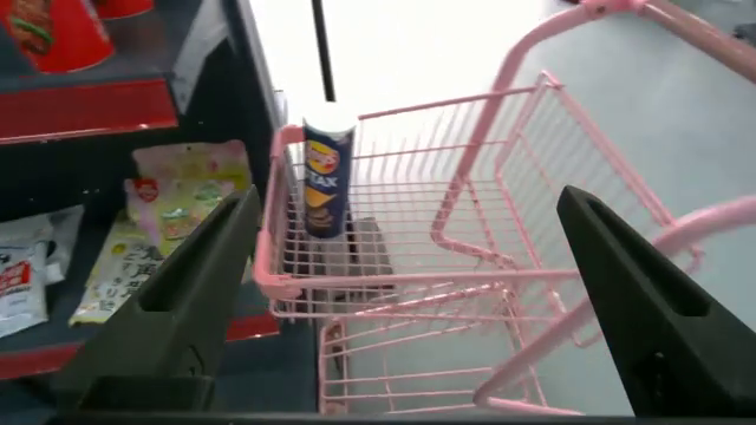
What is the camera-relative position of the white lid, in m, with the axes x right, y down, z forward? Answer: -0.053, -0.118, 0.474
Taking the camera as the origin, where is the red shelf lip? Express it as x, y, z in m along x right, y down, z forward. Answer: -0.270, -0.088, 0.339
